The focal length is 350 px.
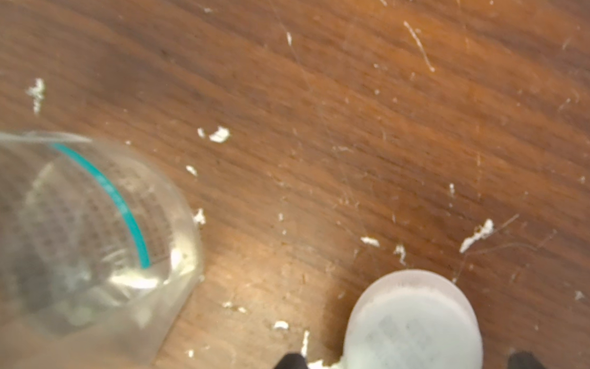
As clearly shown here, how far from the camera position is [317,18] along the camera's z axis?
10.8 centimetres

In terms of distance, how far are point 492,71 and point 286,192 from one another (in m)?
0.072

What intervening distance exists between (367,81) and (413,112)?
0.017 m

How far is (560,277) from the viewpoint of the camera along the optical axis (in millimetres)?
92

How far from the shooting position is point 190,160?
0.122 metres

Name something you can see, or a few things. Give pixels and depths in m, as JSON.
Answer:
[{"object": "white cap", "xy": [410, 351], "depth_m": 0.097}]

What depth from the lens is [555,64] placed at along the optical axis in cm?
8.9

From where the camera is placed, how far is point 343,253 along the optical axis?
110mm

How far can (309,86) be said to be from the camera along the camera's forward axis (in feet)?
0.361

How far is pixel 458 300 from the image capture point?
0.308 feet

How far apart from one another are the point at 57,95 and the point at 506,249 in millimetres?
146

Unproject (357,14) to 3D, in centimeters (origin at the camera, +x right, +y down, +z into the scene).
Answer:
(1.9, -4.8, 10.5)

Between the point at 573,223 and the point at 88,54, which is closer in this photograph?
the point at 573,223

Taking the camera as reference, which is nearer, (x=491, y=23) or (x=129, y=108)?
(x=491, y=23)

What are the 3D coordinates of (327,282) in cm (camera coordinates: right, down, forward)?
(1.1, 2.9, 11.2)

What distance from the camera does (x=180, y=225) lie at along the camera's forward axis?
0.385 feet

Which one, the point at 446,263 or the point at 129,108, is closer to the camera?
the point at 446,263

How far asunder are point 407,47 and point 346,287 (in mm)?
72
